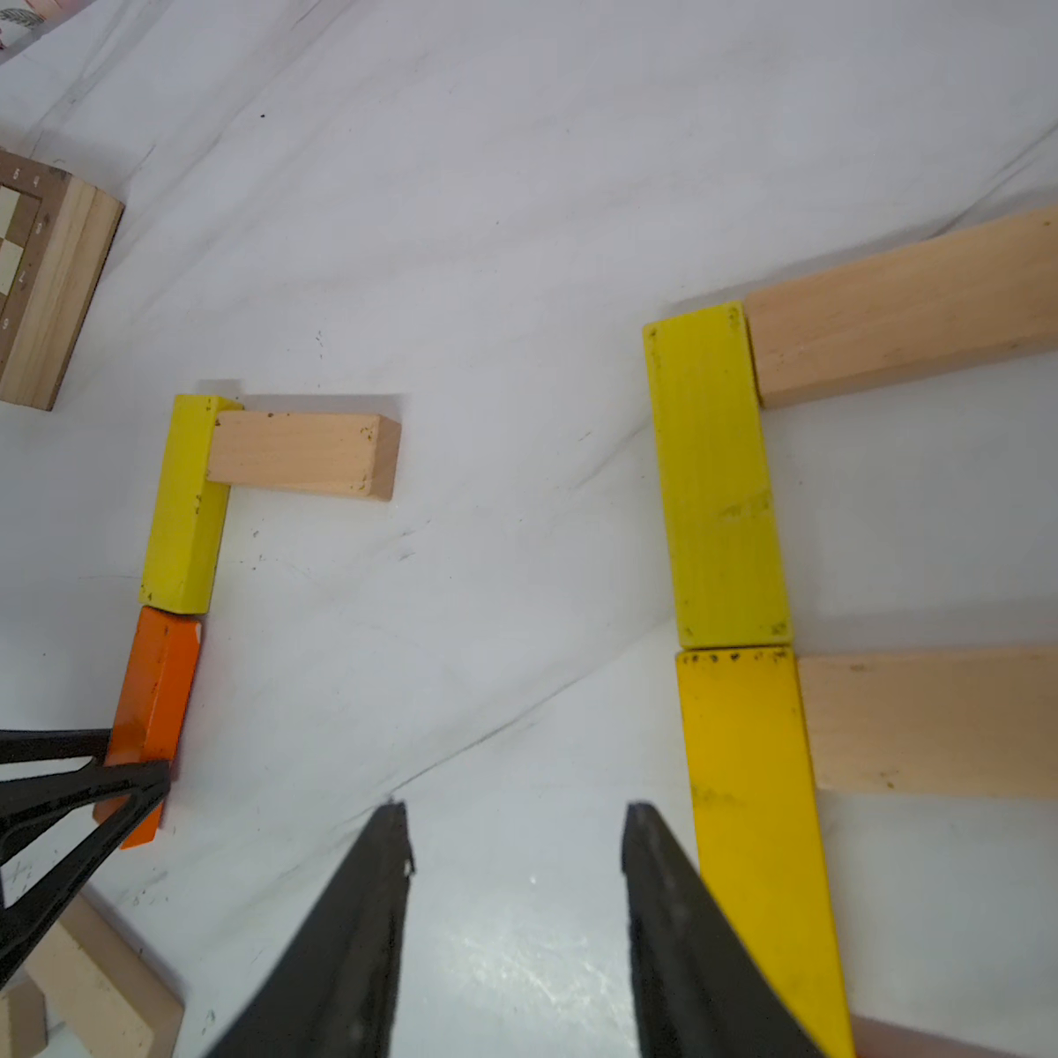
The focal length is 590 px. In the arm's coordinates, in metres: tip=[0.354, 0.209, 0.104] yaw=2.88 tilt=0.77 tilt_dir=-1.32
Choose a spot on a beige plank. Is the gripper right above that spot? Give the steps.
Beige plank: at (301, 452)
Where the gripper would land: (644, 749)
Gap right in the picture ~ -0.126 m
Gap up in the picture ~ 0.095 m
Picture right, in the arm's axes = (cos(yaw), sin(yaw)) = (cos(2.88), sin(2.88)) = (-0.966, 0.259)
Picture up, in the arm's axes = (-sin(yaw), cos(yaw)) = (-0.259, -0.966)
Move = gap right * picture right + gap up * picture up = -0.126 * (-0.966, 0.259) + 0.095 * (-0.259, -0.966) = (0.097, -0.124) m
Target = tip + move = (0.354, 0.209) + (0.097, -0.124) = (0.451, 0.085) m
Length of the move = sqrt(0.097**2 + (-0.124)**2) = 0.157 m
Lined up (within 0.02 m)? 0.157 >= 0.02, so no
